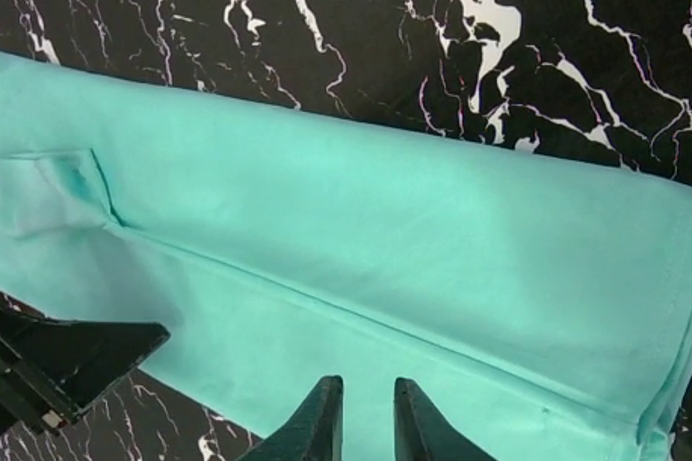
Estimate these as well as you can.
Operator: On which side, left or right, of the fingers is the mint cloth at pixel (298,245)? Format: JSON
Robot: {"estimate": "left"}
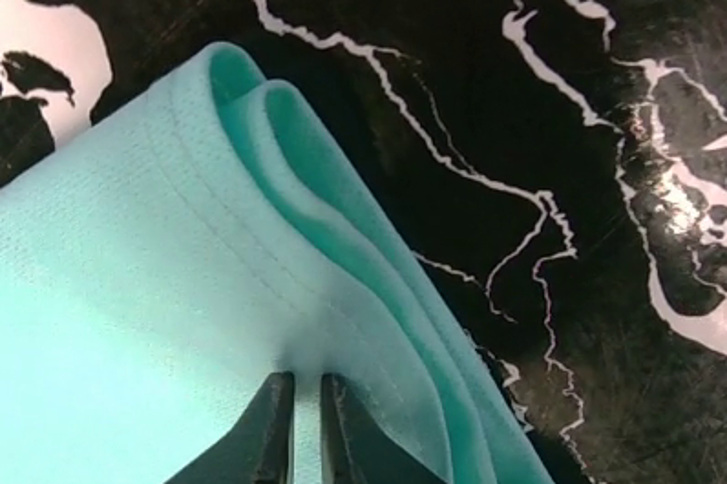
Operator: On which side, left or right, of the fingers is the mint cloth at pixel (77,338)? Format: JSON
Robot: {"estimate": "left"}
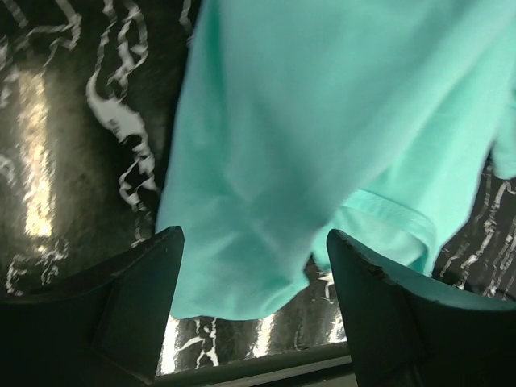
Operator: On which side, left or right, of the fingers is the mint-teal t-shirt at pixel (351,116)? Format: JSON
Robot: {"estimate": "right"}
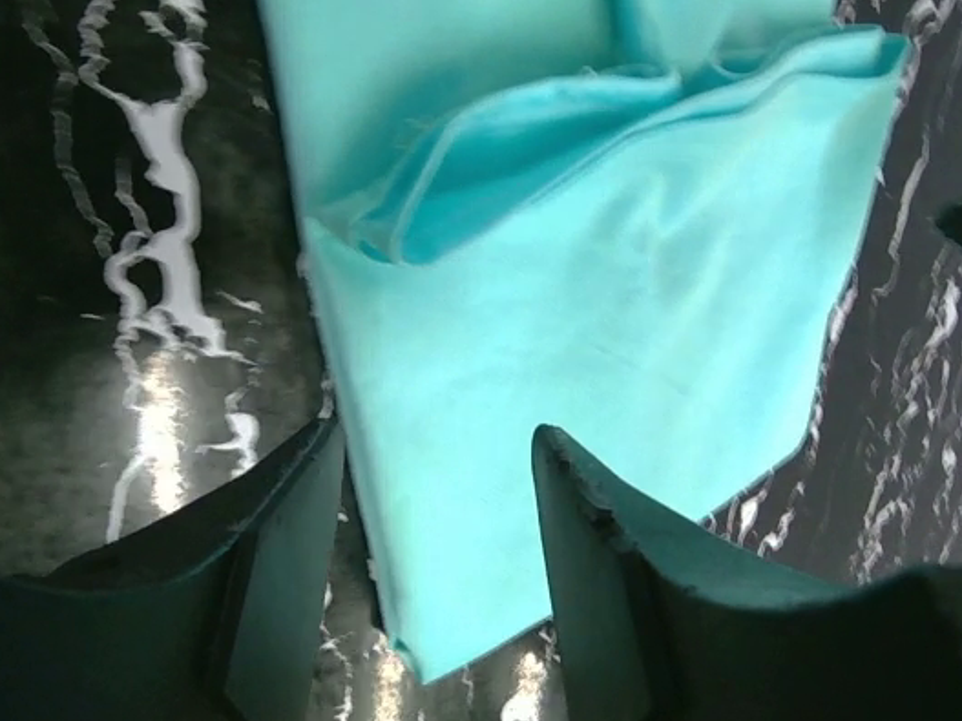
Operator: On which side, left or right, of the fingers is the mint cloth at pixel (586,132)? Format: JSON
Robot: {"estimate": "right"}
